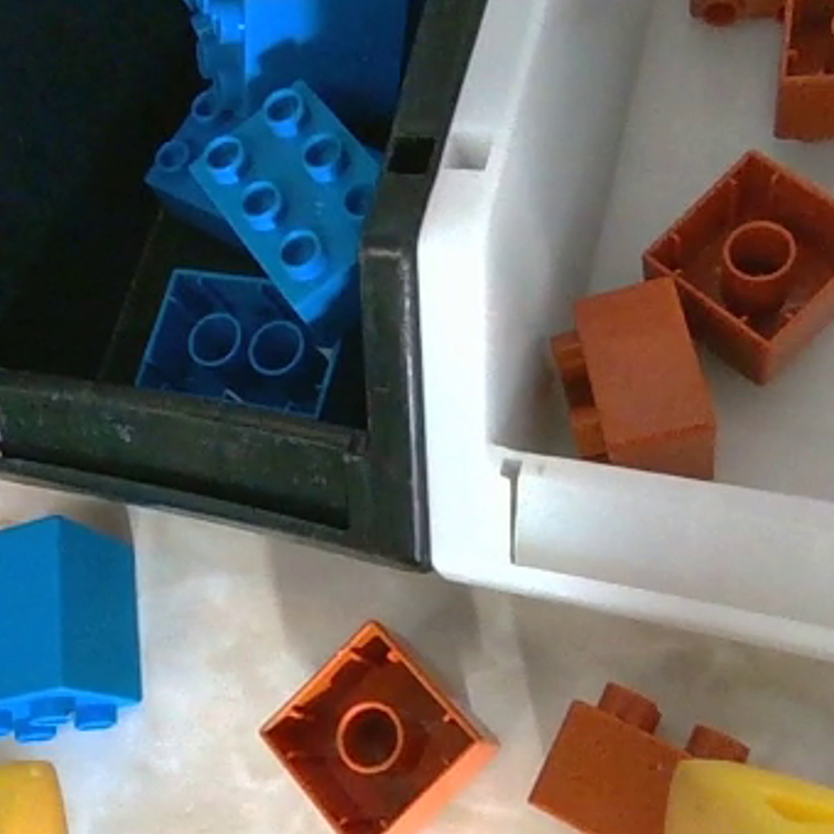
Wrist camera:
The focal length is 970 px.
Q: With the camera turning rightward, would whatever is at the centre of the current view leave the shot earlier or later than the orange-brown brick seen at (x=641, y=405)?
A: Earlier
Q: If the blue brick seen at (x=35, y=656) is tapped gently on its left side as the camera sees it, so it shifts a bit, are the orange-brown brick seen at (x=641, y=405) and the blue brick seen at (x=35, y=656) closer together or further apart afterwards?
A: Closer together
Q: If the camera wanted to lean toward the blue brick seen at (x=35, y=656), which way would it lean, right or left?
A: Left
